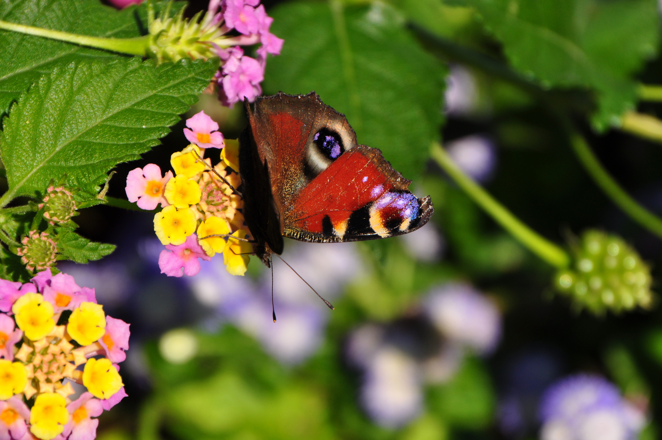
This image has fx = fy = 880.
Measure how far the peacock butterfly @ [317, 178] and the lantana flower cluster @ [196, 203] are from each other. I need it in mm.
23mm
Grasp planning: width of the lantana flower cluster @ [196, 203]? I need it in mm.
22mm
